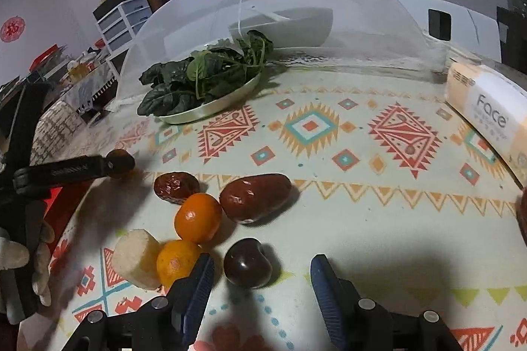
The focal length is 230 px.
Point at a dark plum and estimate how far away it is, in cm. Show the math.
Position in the image: (248, 263)
Edges: (235, 242), (256, 288)
Size in pixels = √((256 − 235)² + (288 − 242)²) = 51 px
Real size ≈ 2.8 cm
Distance from the camera = focal length × real size ÷ size in pixels = 230 × 2.8 ÷ 51 = 12.6 cm
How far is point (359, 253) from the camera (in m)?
0.12
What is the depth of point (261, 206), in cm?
14.1
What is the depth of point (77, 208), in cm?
24.2
